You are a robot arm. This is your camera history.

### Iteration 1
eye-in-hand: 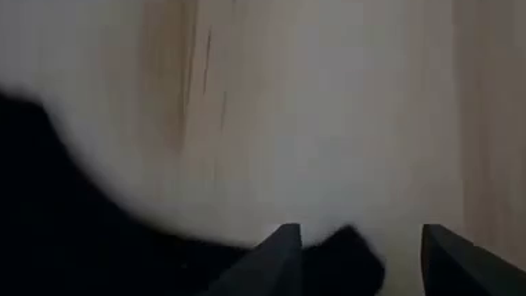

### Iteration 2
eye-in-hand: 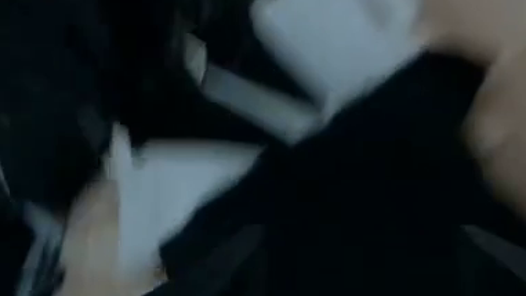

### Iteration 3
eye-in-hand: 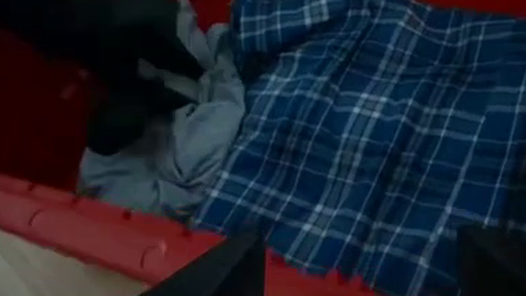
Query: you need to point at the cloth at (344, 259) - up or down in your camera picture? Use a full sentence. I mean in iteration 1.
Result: In my own camera frame, to point at the cloth at (344, 259) I have to go down.
